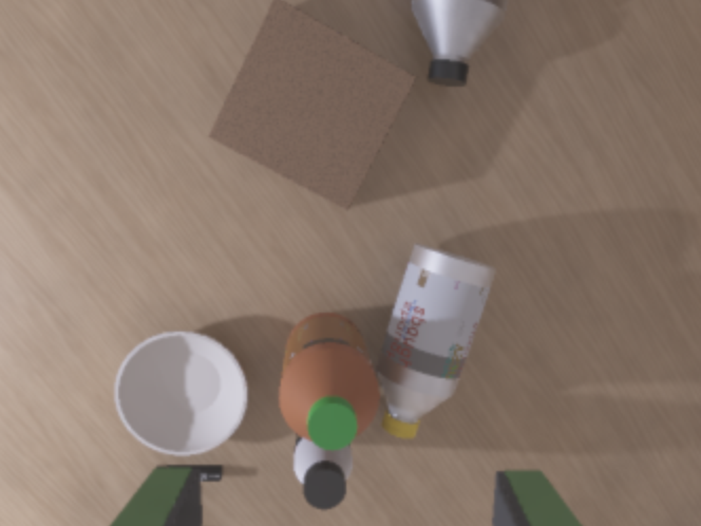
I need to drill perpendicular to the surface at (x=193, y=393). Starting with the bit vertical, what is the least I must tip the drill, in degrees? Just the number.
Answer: 0
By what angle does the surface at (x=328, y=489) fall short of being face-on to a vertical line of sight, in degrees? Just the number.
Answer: 0
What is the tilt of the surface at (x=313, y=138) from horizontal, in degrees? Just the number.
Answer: 0
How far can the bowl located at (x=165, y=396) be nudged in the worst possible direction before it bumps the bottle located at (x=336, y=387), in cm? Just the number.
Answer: 3.4
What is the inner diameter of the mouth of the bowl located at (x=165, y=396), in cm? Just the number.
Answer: 10.0
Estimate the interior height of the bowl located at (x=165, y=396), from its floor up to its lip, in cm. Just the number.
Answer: 2.7
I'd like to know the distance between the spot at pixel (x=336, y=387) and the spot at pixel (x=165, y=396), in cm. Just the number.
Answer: 20.2
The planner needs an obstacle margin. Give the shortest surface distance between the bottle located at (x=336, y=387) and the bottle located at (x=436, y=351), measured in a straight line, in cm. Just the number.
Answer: 0.7
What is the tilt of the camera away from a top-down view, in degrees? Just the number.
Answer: 9
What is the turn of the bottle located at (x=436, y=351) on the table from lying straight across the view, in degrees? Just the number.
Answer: 73
